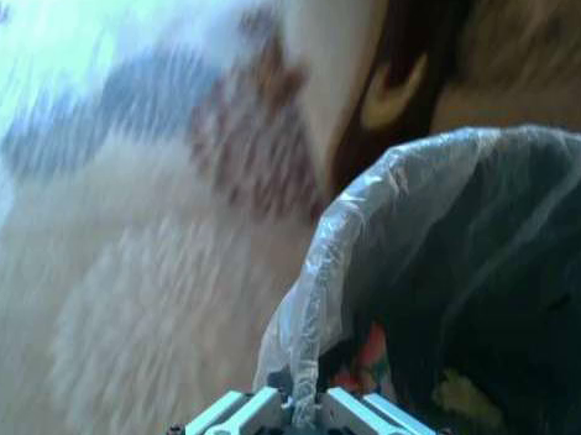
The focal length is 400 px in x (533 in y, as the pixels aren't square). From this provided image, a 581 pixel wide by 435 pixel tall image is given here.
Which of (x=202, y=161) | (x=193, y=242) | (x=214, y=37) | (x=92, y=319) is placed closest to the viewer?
(x=92, y=319)

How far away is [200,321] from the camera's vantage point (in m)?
0.775

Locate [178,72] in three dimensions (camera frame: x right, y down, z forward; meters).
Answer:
(-0.316, -0.307, 1.143)

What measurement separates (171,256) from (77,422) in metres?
0.297

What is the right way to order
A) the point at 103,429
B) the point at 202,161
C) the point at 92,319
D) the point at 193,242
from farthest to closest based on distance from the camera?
1. the point at 202,161
2. the point at 193,242
3. the point at 92,319
4. the point at 103,429

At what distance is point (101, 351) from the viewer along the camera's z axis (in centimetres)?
72.7

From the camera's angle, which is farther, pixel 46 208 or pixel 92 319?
pixel 46 208

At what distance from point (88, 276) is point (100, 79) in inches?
19.55

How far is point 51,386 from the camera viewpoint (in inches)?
26.97

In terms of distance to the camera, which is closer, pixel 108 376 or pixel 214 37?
pixel 108 376

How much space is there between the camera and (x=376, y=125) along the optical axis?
748 millimetres

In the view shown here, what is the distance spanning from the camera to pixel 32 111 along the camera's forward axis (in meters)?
1.029

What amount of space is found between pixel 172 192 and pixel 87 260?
218mm

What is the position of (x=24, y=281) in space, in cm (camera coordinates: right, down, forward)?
(-53.8, 9.6, 78.4)

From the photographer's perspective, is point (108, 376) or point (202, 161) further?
point (202, 161)

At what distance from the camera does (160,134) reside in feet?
3.389

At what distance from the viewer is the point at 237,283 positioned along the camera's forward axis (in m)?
0.829

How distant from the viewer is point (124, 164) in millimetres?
969

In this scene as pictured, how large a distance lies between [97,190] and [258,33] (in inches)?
21.26

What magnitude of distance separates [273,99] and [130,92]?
39.5 cm

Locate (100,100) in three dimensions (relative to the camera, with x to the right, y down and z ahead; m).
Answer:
(-0.509, -0.235, 1.074)

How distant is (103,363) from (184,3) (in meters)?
0.827

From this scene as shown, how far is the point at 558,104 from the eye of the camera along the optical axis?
79.4 cm
